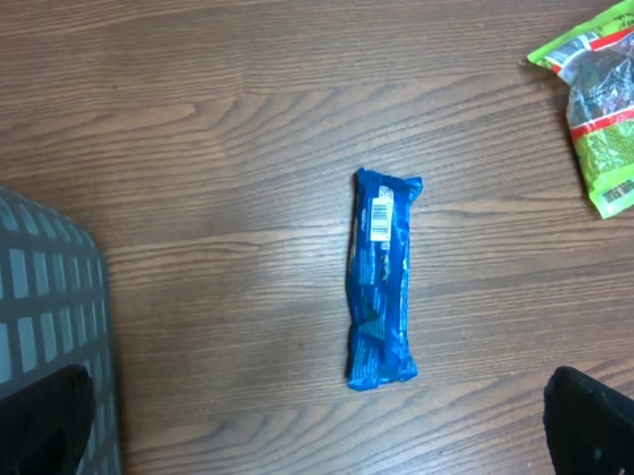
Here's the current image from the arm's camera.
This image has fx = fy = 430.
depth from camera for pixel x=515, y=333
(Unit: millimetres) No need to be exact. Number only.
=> 397
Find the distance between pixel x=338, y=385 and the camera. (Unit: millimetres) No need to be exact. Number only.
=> 385
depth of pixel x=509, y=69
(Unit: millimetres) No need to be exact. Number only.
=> 414
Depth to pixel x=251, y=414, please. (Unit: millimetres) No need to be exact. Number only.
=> 379
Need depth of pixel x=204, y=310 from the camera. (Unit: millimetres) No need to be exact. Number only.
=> 382
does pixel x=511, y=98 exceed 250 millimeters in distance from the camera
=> Yes.
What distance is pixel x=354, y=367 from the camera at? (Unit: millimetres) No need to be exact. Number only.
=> 371
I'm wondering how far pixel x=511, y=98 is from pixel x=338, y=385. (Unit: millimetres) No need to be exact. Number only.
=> 317
